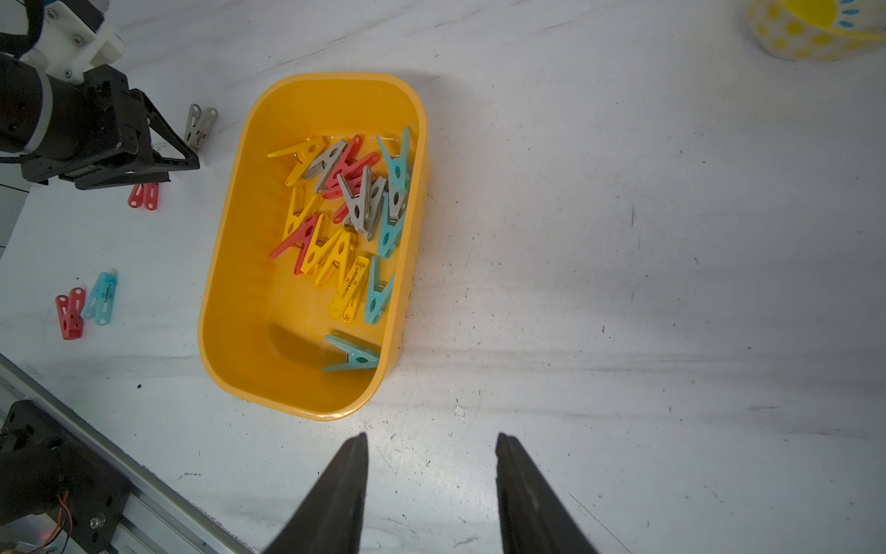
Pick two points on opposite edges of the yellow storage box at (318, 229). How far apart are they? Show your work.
Real size ≈ 24.7 cm
Opposite edges: (286, 413), (346, 73)
Apparent size = sqrt((346 - 286)^2 + (413 - 73)^2) = 345 px
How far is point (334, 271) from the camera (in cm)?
29.5
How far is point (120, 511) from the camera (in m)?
0.32
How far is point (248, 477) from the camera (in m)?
0.29
